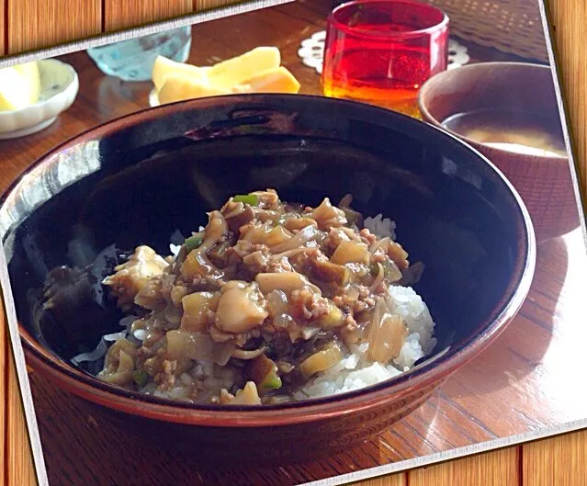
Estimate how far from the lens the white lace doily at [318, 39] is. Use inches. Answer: about 29.8 in
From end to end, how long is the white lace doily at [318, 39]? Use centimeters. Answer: about 10.8 cm
